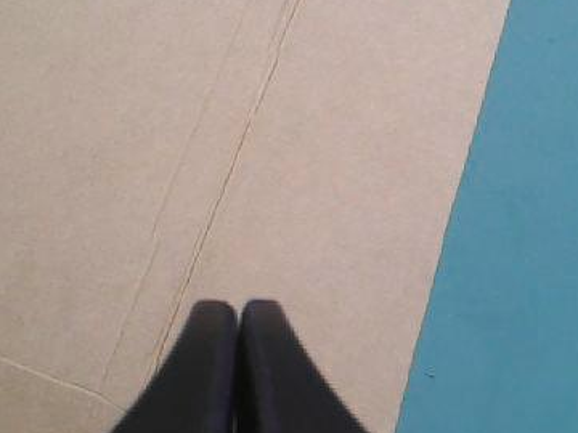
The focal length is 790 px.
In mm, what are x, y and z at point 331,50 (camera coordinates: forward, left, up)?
(369, -20, 78)

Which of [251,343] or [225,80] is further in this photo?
[225,80]

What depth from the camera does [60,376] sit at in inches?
11.91

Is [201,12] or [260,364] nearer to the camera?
[260,364]

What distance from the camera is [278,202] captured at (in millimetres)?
343

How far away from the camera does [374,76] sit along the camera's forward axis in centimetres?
37.1

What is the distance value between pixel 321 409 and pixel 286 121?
0.27 meters

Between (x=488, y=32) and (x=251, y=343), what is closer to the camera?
(x=251, y=343)

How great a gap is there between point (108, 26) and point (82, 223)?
9.1 cm

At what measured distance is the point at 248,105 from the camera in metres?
0.35

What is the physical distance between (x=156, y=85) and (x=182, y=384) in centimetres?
26.4

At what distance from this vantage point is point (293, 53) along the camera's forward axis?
1.191 feet

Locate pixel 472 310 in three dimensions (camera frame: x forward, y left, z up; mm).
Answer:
(353, -78, -40)

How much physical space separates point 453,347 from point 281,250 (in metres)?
0.08

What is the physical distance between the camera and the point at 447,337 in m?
0.35

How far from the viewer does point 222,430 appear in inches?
3.43

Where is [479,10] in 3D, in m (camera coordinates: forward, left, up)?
(0.395, -0.094, 0.102)

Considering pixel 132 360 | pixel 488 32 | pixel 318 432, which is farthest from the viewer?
pixel 488 32

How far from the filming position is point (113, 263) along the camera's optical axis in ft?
1.04

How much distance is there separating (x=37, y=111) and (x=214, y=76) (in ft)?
0.26

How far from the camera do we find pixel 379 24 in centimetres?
37.9

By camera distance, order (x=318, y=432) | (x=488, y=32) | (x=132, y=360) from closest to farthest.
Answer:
(x=318, y=432)
(x=132, y=360)
(x=488, y=32)

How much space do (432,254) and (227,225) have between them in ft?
0.30
